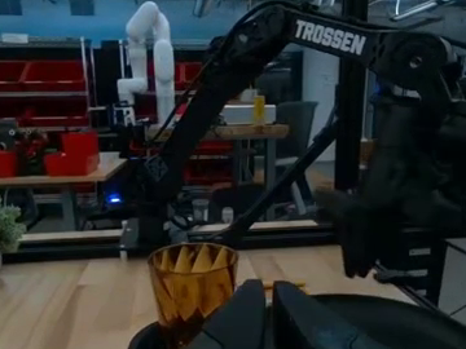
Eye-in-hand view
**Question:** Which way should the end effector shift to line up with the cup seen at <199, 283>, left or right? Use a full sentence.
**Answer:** Relative to the gripper, the cup seen at <199, 283> is on the left.

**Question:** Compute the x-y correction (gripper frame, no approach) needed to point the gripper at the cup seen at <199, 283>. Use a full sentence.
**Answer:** The sideways and vertical offset from the gripper's axis to the cup seen at <199, 283> is 4.5 centimeters left and 12.4 centimeters down.

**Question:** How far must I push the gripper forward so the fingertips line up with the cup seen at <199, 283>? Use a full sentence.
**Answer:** The forward offset of the cup seen at <199, 283> from the gripper's fingertips along the gripper's pointing direction is 25.4 centimeters.

